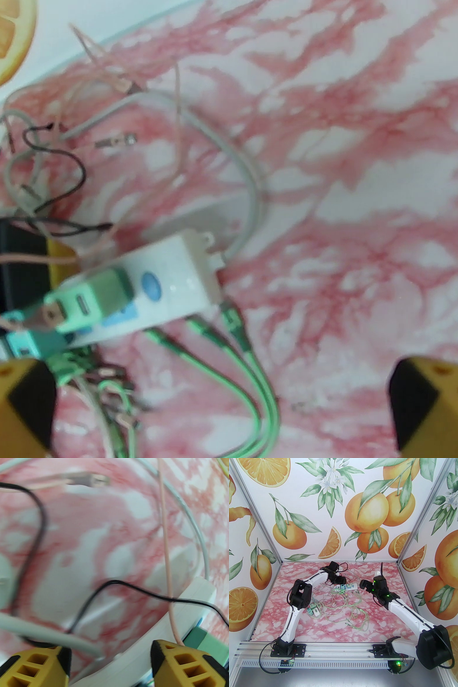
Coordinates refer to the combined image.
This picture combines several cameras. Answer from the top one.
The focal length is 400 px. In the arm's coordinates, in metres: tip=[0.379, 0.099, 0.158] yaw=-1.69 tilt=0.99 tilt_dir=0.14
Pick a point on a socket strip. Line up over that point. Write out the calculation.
Socket strip: pixel (181, 272)
Going straight down, the gripper lands at: (321, 383)
Gap right in the image ≈ -0.079 m
Gap up in the image ≈ 0.075 m
Image right, in the arm's axes = (cos(yaw), sin(yaw)) = (cos(-1.69), sin(-1.69)) = (-0.119, -0.993)
Image up, in the arm's axes = (-sin(yaw), cos(yaw)) = (0.993, -0.119)
Move = gap right × image right + gap up × image up = -0.079 × (-0.119, -0.993) + 0.075 × (0.993, -0.119) = (0.084, 0.070) m
New position = tip + move = (0.379, 0.099) + (0.084, 0.070) = (0.463, 0.169) m
Length of the move = √(0.084² + 0.070²) = 0.109 m
Lined up before moving (within 0.02 m)? 0.109 ≥ 0.02, so no
